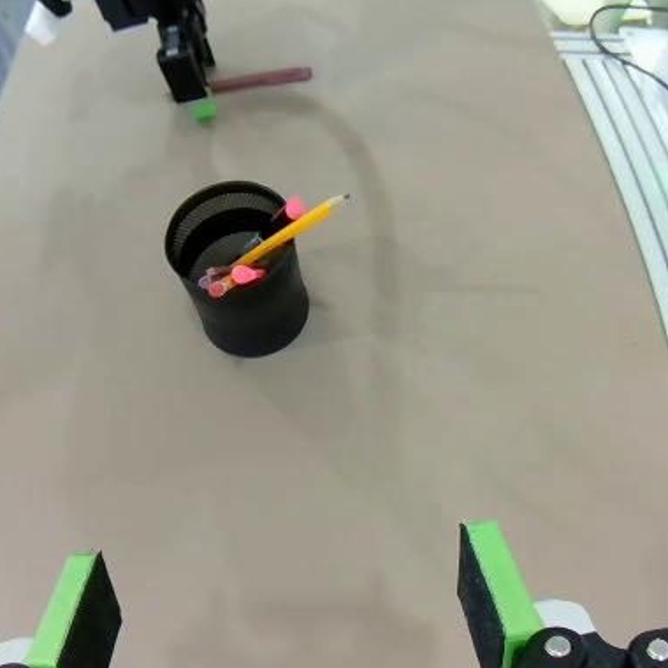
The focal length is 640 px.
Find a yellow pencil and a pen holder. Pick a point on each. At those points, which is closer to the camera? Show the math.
Yellow pencil: at (304, 220), depth ≈ 35.5 cm
Pen holder: at (255, 319), depth ≈ 41.6 cm
Compare the depths: 35.5 < 41.6
Answer: yellow pencil
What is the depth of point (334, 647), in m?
0.381
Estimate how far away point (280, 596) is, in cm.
39.8
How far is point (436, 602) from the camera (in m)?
0.383
